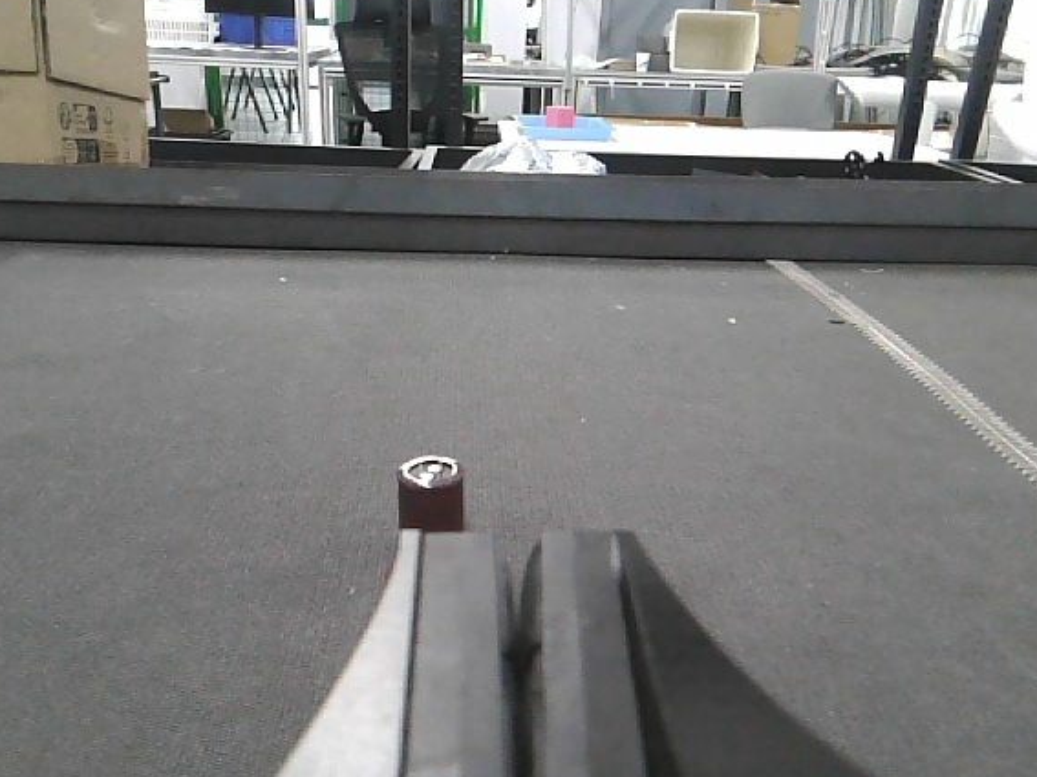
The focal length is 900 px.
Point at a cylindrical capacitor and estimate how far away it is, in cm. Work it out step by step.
Location: (428, 490)
Edges: (397, 493), (463, 493)
Apparent span = 463 - 397 = 66 px
Actual span: about 2.9 cm
Depth = focal length * actual span / apparent span = 900 * 2.9 / 66 = 39.5 cm
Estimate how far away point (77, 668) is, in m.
0.325
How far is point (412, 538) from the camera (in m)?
0.108
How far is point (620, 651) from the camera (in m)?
0.091
